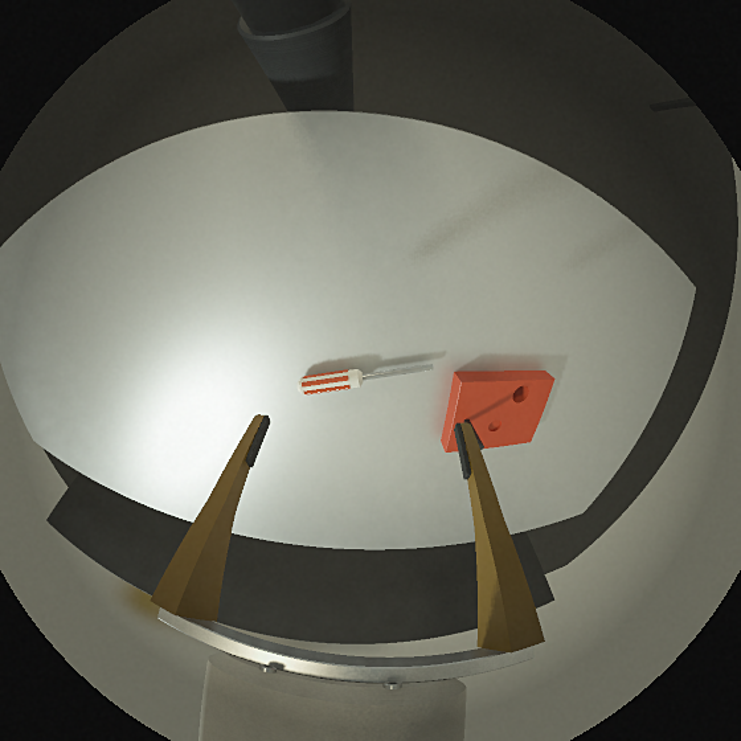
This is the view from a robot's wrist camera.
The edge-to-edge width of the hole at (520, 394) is 1.7 centimetres.
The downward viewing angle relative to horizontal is 63°.
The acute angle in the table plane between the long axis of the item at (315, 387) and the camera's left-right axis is 8°.
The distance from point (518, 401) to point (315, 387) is 17.4 centimetres.
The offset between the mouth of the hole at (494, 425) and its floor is 0.3 centimetres.
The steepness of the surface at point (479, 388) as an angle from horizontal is 2°.
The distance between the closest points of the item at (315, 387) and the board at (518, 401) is 2.2 centimetres.
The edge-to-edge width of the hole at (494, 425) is 1.4 centimetres.
